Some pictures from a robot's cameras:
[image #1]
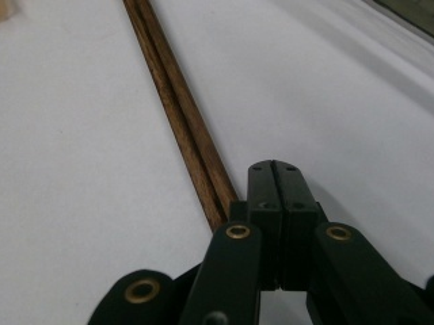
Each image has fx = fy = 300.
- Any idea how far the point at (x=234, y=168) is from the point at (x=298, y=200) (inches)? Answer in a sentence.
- The distance of the point at (x=234, y=168) from the point at (x=298, y=200) is about 1.6 inches.
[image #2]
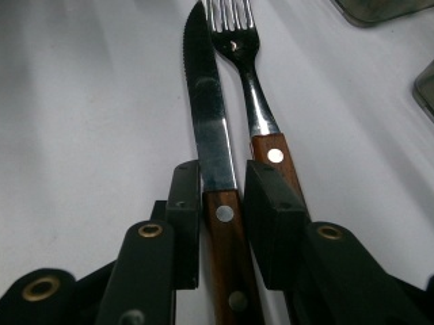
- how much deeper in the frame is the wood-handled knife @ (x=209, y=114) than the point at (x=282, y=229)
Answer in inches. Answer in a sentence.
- The front-to-back separation from the point at (x=282, y=229) back to the wood-handled knife @ (x=209, y=114) is 1.8 inches.
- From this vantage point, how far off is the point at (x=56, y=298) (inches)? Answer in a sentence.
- Seen from the camera, the point at (x=56, y=298) lies at a depth of 1.9 inches.
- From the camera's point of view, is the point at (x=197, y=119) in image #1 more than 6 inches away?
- No.
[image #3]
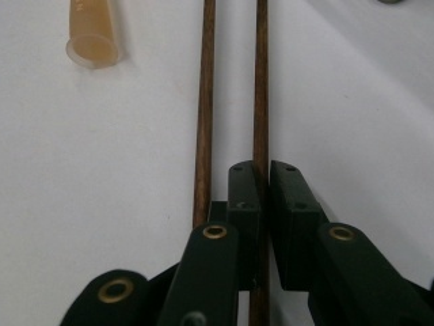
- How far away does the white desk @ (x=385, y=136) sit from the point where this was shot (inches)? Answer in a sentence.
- Looking through the camera, the white desk @ (x=385, y=136) is about 4.7 inches away.
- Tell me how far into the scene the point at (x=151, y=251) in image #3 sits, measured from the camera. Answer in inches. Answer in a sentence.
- The range from the camera to the point at (x=151, y=251) in image #3 is 4.3 inches.
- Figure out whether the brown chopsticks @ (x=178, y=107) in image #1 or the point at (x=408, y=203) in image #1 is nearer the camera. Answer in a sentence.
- Comparing the point at (x=408, y=203) in image #1 and the brown chopsticks @ (x=178, y=107) in image #1, the smaller distance from the camera belongs to the point at (x=408, y=203) in image #1.
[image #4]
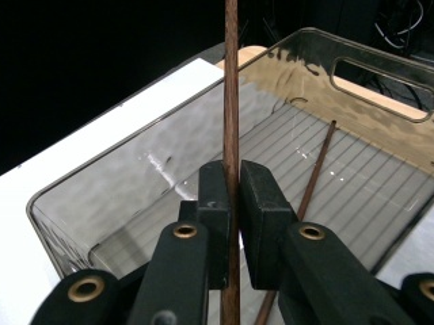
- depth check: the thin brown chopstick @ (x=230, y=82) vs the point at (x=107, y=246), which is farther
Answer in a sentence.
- Looking at the thin brown chopstick @ (x=230, y=82) and the point at (x=107, y=246), the one further back is the point at (x=107, y=246).
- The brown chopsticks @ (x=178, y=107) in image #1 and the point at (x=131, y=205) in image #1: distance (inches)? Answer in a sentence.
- Taking depth into account, the brown chopsticks @ (x=178, y=107) in image #1 and the point at (x=131, y=205) in image #1 are 1.8 inches apart.
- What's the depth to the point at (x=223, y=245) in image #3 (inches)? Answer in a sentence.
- The camera is separated from the point at (x=223, y=245) in image #3 by 2.5 inches.
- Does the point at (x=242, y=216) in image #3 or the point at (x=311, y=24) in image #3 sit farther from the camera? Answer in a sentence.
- Comparing how far the point at (x=242, y=216) in image #3 and the point at (x=311, y=24) in image #3 are from the camera, the farther is the point at (x=311, y=24) in image #3.
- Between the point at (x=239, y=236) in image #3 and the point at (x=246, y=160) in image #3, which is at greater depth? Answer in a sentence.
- Of the point at (x=239, y=236) in image #3 and the point at (x=246, y=160) in image #3, the one with the larger depth is the point at (x=246, y=160) in image #3.
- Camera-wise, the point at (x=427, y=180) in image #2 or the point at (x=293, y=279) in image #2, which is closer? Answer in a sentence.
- Of the point at (x=427, y=180) in image #2 and the point at (x=293, y=279) in image #2, the camera is closer to the point at (x=293, y=279) in image #2.
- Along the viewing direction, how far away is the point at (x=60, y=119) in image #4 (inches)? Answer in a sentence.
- By my estimate, the point at (x=60, y=119) in image #4 is 21.4 inches from the camera.
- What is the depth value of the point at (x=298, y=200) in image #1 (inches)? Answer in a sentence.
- The distance from the camera to the point at (x=298, y=200) in image #1 comes out to 2.9 inches.
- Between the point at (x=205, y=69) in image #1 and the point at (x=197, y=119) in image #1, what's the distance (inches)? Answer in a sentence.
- Measured point to point, the point at (x=205, y=69) in image #1 and the point at (x=197, y=119) in image #1 are 1.1 inches apart.
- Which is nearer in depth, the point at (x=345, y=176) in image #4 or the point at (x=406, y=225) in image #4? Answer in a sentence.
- Of the point at (x=345, y=176) in image #4 and the point at (x=406, y=225) in image #4, nearest the camera position is the point at (x=406, y=225) in image #4.
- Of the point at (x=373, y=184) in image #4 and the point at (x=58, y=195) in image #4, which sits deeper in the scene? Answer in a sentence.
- Between the point at (x=373, y=184) in image #4 and the point at (x=58, y=195) in image #4, the more distant from the lens is the point at (x=373, y=184) in image #4.
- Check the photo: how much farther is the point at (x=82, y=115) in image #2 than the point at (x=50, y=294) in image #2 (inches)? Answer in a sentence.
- Relative to the point at (x=50, y=294) in image #2, the point at (x=82, y=115) in image #2 is further back by 3.0 inches.
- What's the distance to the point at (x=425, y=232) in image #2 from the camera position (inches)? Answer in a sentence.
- The point at (x=425, y=232) in image #2 is at a depth of 4.4 inches.
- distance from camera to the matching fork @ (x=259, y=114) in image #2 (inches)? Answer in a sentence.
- The estimated depth of the matching fork @ (x=259, y=114) in image #2 from the camera is 5.0 inches.
